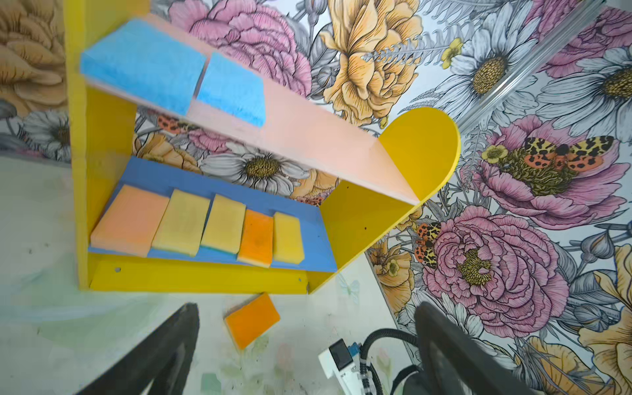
Prompt: Starting at the middle of the photo, does the path to the blue sponge near 139,61 head towards or away from the left border?
Options: towards | away from
Response: towards

Prompt: Sweeping a sheet leftward across the whole view, which ends up covered first: the yellow sponge near 288,252 or the blue sponge near 139,61?
Options: the yellow sponge | the blue sponge
Response: the yellow sponge

Prompt: If the blue sponge near 139,61 gets picked up only if it is not closer to the camera than the yellow sponge near 288,252, does the blue sponge near 139,61 get picked up?
Options: yes | no
Response: no

